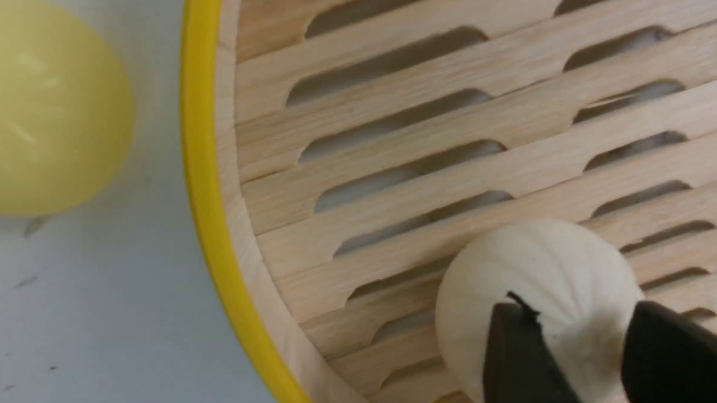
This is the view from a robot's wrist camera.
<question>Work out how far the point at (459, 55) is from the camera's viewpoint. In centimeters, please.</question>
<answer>14.0cm</answer>
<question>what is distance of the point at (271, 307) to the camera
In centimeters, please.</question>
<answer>14.0cm</answer>
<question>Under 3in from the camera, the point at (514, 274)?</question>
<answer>No</answer>
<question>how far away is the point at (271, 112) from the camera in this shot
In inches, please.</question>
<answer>5.5in</answer>
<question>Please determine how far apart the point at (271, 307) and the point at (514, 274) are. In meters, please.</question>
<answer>0.062m</answer>
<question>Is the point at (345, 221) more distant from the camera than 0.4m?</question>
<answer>No</answer>
